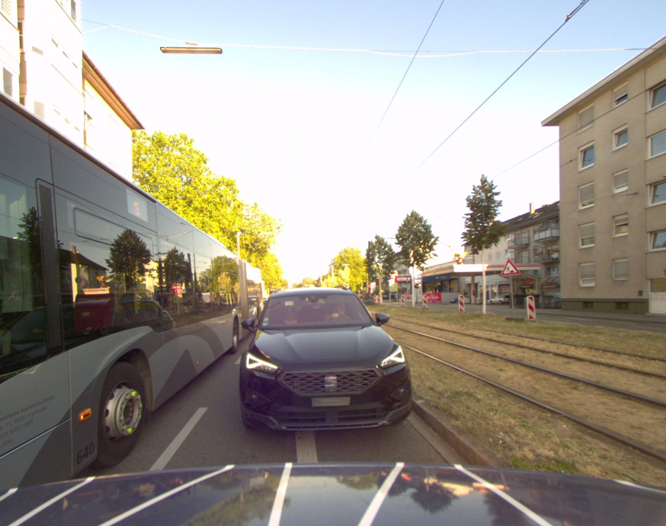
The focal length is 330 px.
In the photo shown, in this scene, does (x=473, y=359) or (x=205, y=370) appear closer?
(x=205, y=370)

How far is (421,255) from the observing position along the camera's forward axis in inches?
1081

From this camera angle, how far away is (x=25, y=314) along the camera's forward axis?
1.79 m

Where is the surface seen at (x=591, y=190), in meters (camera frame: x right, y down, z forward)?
(17.06, -4.69, 25.57)

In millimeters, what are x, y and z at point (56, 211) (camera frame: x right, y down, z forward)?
(-2026, -383, 2200)

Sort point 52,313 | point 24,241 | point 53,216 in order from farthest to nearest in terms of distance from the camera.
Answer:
point 53,216 > point 52,313 > point 24,241

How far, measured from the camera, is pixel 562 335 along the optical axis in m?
12.4

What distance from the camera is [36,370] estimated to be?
180cm

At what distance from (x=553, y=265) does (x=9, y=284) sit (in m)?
56.9

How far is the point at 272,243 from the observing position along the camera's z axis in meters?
48.6

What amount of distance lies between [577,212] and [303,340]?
28603 mm

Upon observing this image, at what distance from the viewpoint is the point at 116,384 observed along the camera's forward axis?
2.78 meters

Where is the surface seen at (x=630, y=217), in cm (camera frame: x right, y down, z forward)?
(1743, -250, 2281)

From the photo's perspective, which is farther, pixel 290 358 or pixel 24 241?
pixel 290 358

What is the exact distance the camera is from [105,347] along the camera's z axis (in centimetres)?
267

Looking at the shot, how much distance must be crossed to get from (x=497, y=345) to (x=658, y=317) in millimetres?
16706

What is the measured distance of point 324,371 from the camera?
307 cm

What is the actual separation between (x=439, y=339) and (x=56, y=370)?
1133 cm

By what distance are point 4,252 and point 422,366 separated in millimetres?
6954

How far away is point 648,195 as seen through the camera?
22125 millimetres

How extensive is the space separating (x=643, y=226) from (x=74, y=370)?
1102 inches

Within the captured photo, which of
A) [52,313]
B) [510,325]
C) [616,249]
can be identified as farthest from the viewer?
[616,249]

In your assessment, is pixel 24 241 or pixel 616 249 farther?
pixel 616 249
